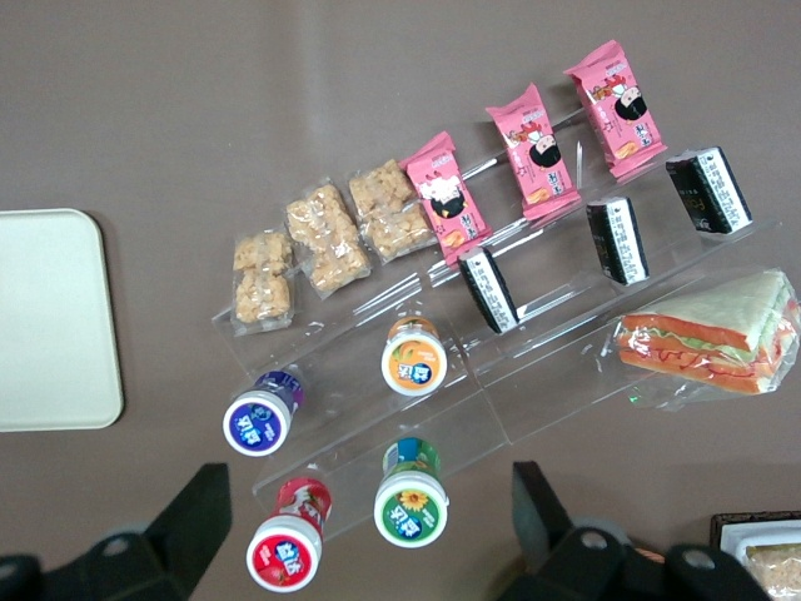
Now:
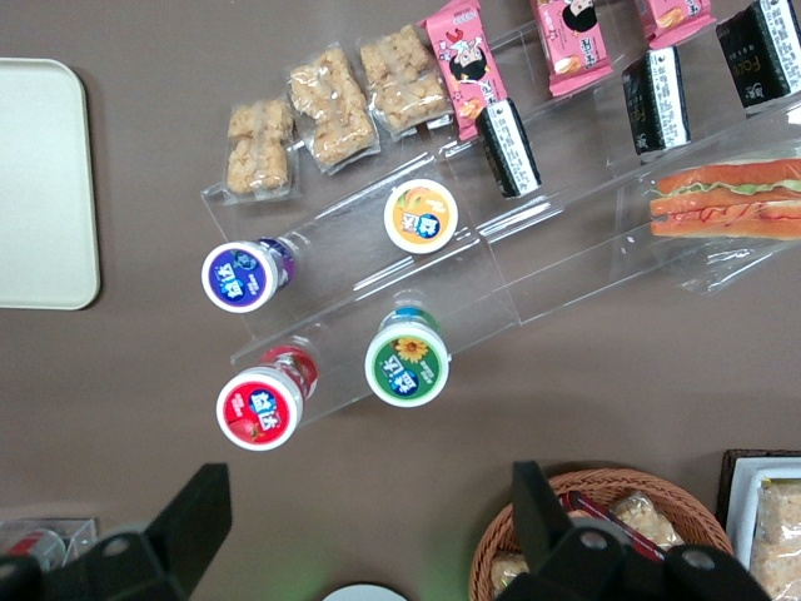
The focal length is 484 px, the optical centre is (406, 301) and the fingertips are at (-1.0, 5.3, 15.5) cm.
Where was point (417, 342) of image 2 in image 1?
[418, 494]
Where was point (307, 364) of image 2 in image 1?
[322, 495]
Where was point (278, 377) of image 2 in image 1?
[298, 527]
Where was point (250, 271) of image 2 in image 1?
[266, 420]
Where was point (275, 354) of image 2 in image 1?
[293, 490]
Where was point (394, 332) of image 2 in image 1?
[398, 486]
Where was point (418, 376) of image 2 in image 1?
[421, 521]
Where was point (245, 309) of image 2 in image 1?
[264, 453]
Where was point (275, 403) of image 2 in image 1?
[298, 551]
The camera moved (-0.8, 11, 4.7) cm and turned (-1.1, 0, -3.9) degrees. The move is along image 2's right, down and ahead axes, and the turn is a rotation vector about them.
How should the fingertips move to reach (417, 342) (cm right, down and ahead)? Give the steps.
In image 1: (418, 494)
Lens distortion: small
With the camera's turn undone = (418, 494) rotated by (1.1, 0, 3.9) degrees = (405, 484)
Parallax in y = 484 - 342 = 142 px
Pixels from centre = 484 - 301 = 183 px
Depth = (focal length * move down - pixels from centre * move ahead) / parallax = (484 * 11 - 183 * 4.7) / 142 = (5324 - 860.1) / 142 = 4463.9 / 142 = 31.4 cm
Right of the camera = (x - centre x) * depth / focal length = (417 - 406) * 31.4 / 484 = 0.7 cm
Down from the camera = (y - centre y) * depth / focal length = (342 - 301) * 31.4 / 484 = 2.7 cm
Offset = (right, down, depth) - fingertips = (0.7, 2.7, 31.4) - (-1.0, 5.3, 15.5) = (1.7, -2.6, 15.9) cm
Between the fingers? no
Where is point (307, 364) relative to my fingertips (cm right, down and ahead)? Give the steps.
In image 1: (322, 495)
Lens distortion: small
With the camera's turn undone = (322, 495) rotated by (1.1, 0, 3.9) degrees = (310, 478)
Parallax in y = 478 - 364 = 114 px
Pixels from centre = 478 - 301 = 177 px
Depth = (focal length * move down - pixels from centre * move ahead) / parallax = (484 * 11 - 177 * 4.7) / 114 = (5324 - 831.9) / 114 = 4492.1 / 114 = 39.4 cm
Right of the camera = (x - centre x) * depth / focal length = (307 - 406) * 39.4 / 484 = -8.1 cm
Down from the camera = (y - centre y) * depth / focal length = (364 - 301) * 39.4 / 484 = 5.1 cm
Offset = (right, down, depth) - fingertips = (-8.1, 5.1, 39.4) - (-1.0, 5.3, 15.5) = (-7.1, -0.2, 23.9) cm
Between the fingers? no
